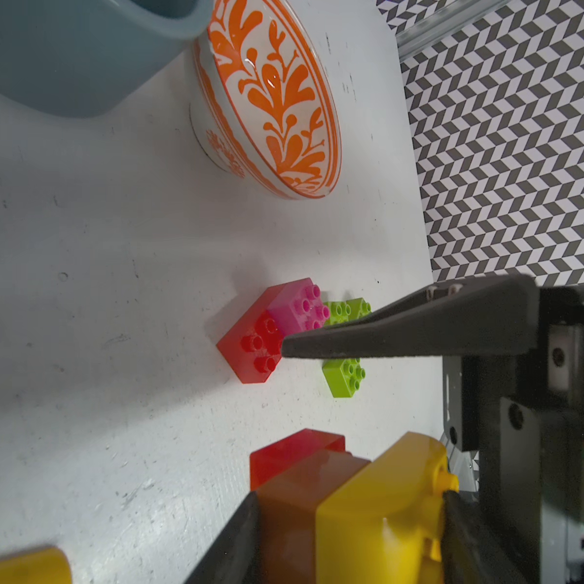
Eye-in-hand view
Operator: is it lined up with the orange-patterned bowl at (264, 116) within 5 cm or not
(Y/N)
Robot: N.
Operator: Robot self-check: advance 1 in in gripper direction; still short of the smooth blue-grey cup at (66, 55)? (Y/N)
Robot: Y.
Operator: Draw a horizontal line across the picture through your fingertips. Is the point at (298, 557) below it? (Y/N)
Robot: Y.
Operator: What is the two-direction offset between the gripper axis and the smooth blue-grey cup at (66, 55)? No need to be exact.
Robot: Left 4 in, up 4 in.
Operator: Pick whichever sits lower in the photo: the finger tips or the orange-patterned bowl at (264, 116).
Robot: The finger tips.
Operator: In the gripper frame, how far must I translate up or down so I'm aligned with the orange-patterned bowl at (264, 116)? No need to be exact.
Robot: Up 4 in.
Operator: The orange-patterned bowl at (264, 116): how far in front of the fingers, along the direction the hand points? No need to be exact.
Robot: 8 in.
